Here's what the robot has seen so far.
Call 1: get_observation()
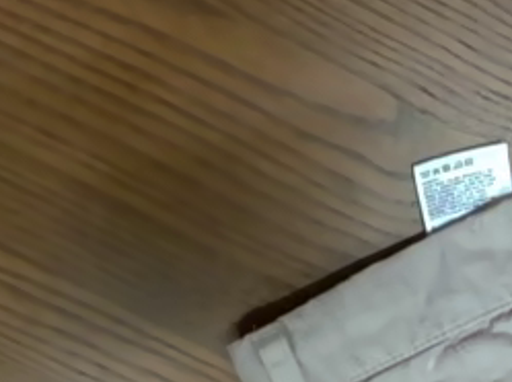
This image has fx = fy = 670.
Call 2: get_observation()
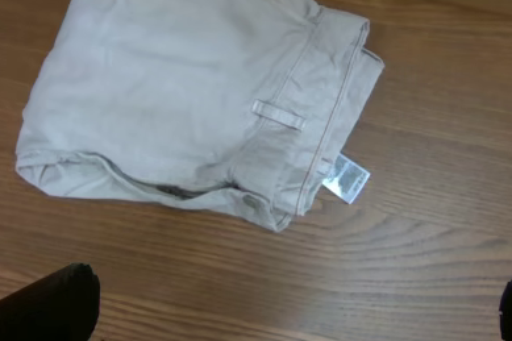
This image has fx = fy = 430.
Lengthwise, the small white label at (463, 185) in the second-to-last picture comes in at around 0.037 m.
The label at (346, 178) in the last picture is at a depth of 0.428 m.
